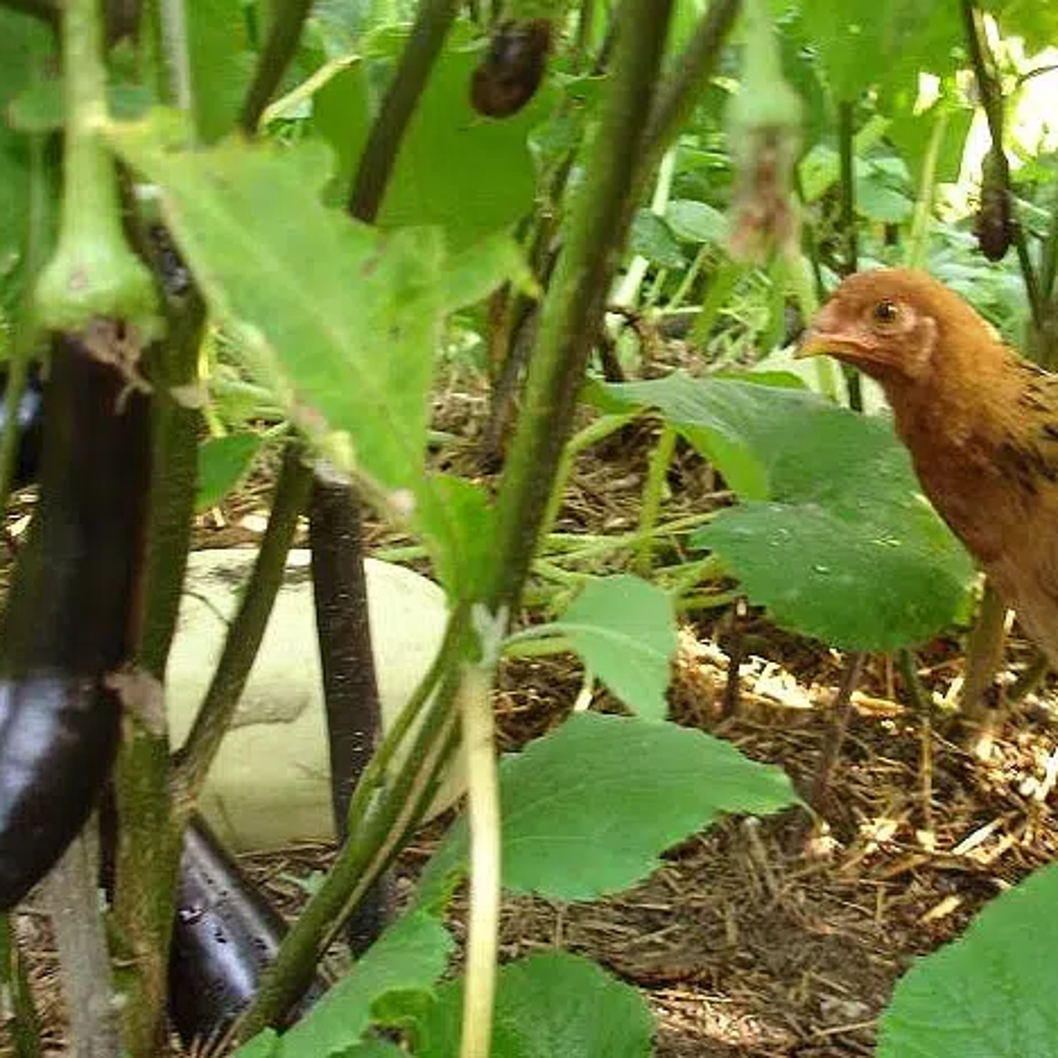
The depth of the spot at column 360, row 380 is 30.7 inches.
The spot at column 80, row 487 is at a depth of 32.0 inches.
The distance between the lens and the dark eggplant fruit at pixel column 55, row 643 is 32.3 inches.
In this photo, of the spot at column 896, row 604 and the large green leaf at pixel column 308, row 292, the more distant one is the spot at column 896, row 604.
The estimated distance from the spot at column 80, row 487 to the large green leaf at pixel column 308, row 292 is 4.4 inches.
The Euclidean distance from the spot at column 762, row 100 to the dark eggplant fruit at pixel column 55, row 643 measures 11.1 inches.
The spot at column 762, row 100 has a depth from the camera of 28.7 inches.
